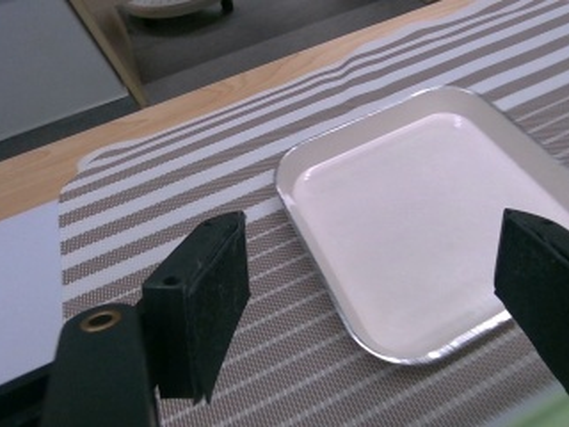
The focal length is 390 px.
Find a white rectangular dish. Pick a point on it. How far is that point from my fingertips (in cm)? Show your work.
Where the fingertips would meet: at (366, 238), depth: about 11.4 cm
White rectangular dish: at (399, 185), depth: about 24.2 cm
Forward = object depth - fingertip depth = 24.2 - 11.4 = 12.8 cm
Right of the fingertips: about 3.1 cm
Down from the fingertips: about -2.5 cm
Straight-line distance = sqrt(forward^2 + right^2 + down^2) = sqrt(12.8^2 + 3.1^2 + (-2.5)^2) = 13.4 cm
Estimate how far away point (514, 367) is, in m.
0.177
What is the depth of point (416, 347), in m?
0.183
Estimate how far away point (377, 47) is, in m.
0.344
